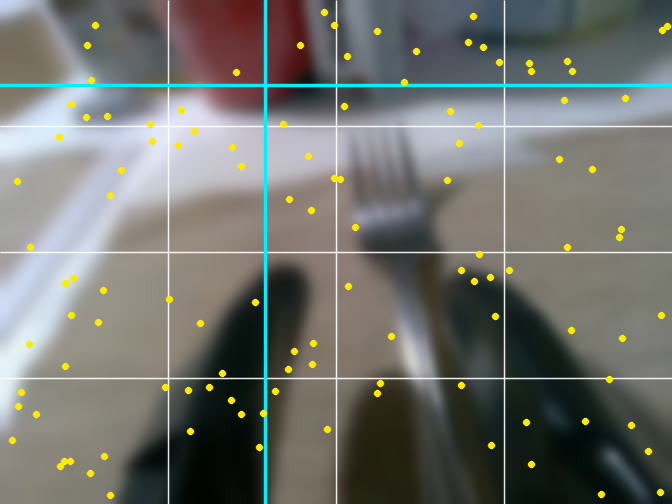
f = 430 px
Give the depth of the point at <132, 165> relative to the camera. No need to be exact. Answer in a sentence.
Seen from the camera, the point at <132, 165> lies at a depth of 249mm.
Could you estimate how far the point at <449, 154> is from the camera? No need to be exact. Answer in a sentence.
The point at <449, 154> appears at a camera distance of 186mm.
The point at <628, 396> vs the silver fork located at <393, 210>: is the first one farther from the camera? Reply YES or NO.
NO
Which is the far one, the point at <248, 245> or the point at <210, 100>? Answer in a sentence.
Of the point at <248, 245> and the point at <210, 100>, the more distant from the viewpoint is the point at <210, 100>.
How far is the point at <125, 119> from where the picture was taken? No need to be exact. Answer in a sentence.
The point at <125, 119> sits 323mm from the camera.
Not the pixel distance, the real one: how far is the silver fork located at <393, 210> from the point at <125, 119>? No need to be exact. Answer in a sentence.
Measured in 3D, the distance from the silver fork located at <393, 210> to the point at <125, 119> is 264mm.
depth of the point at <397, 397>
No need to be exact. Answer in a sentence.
In camera coordinates, the point at <397, 397> has a depth of 103mm.
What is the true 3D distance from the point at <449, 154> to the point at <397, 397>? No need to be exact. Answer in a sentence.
From the point at <449, 154> to the point at <397, 397> it is 119mm.
